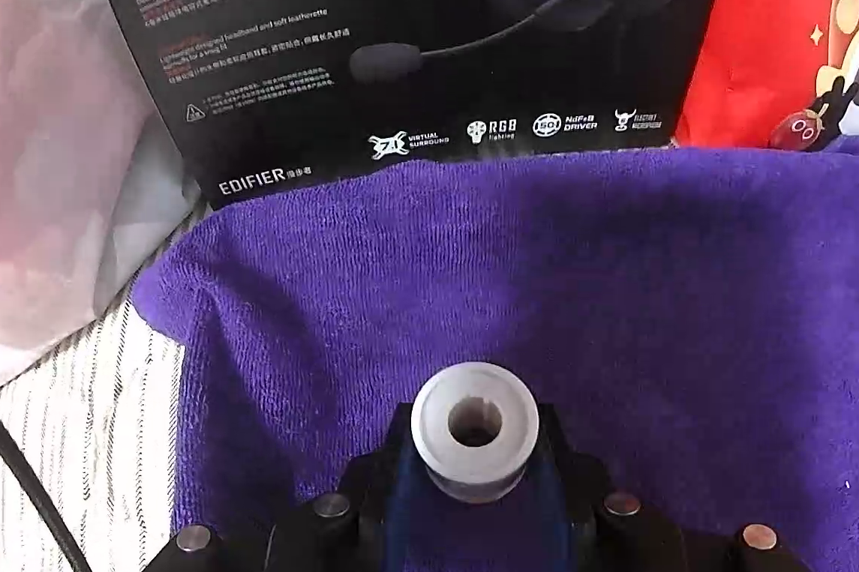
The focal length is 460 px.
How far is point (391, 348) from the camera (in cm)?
13.8
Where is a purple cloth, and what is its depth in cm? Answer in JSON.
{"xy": [704, 329], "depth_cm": 14.1}
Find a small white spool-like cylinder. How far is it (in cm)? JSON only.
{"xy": [475, 420], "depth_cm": 10.7}
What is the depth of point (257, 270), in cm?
12.6
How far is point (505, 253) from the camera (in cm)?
14.3
